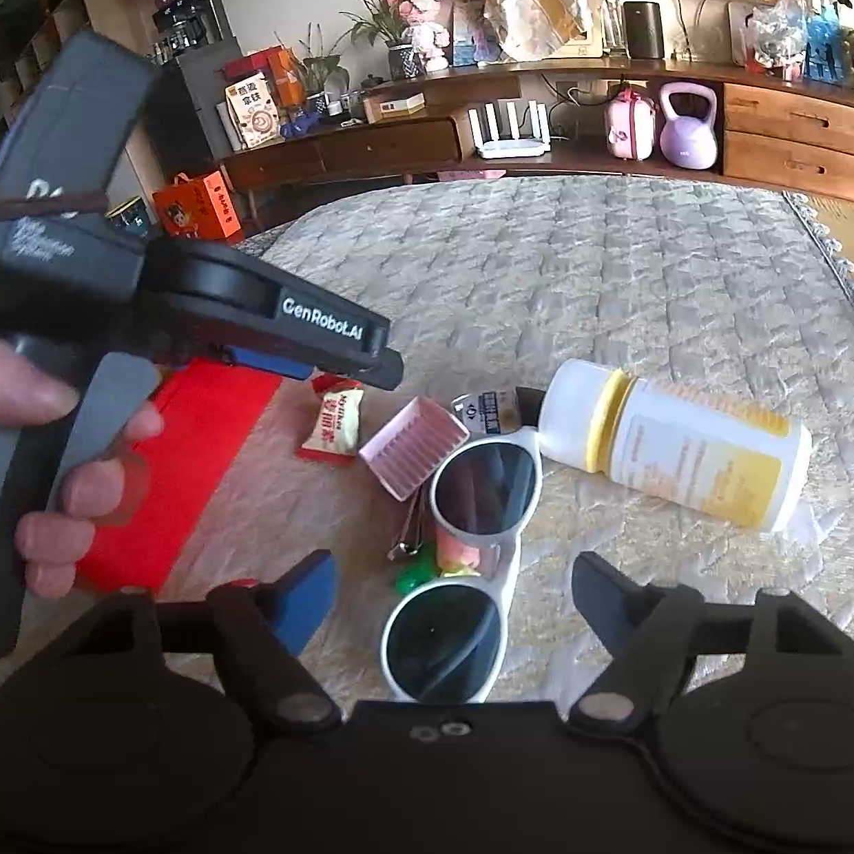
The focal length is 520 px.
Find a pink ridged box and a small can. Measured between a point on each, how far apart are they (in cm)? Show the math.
Pink ridged box: at (414, 447), depth: about 23.2 cm
Small can: at (496, 412), depth: about 23.4 cm
Offset in the image plane: about 4.0 cm
Depth offset = 23.4 - 23.2 = 0.2 cm
Distance = sqrt(offset in the image plane^2 + depth offset^2) = sqrt(4.0^2 + 0.2^2) = 4.0 cm
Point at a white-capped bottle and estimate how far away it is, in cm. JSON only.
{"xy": [675, 447], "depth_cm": 17.4}
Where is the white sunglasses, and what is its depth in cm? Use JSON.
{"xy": [446, 641], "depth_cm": 16.0}
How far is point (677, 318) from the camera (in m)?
0.28
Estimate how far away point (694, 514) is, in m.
0.20
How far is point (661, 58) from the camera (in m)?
1.22
